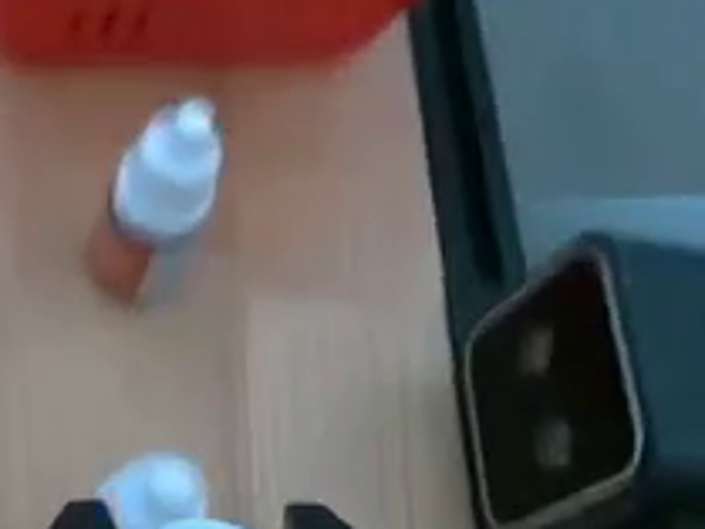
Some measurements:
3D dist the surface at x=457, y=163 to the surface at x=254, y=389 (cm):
8
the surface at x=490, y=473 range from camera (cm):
21
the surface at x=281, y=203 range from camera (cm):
24
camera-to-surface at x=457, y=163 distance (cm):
27
